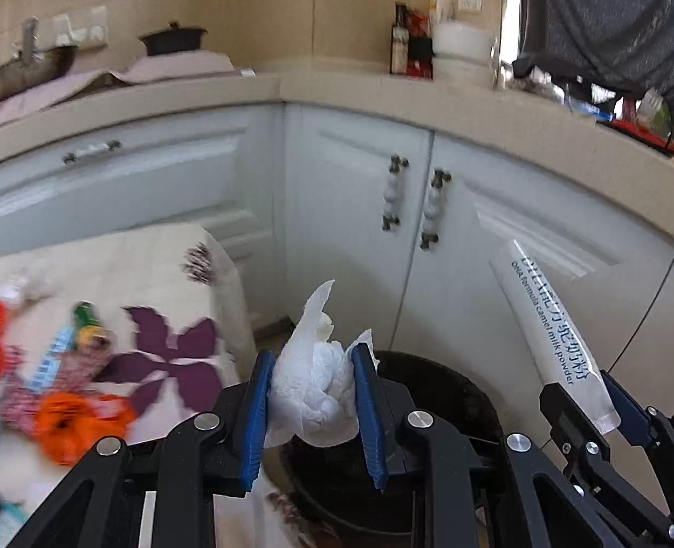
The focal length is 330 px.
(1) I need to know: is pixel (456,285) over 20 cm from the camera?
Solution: yep
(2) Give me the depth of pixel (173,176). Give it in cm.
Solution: approx. 58.5 cm
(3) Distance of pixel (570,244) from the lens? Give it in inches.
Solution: approx. 11.6 in
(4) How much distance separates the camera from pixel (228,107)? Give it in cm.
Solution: approx. 57.9 cm
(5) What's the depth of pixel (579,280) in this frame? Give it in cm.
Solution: approx. 29.4 cm
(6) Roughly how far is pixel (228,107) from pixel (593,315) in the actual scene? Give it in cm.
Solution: approx. 69.4 cm
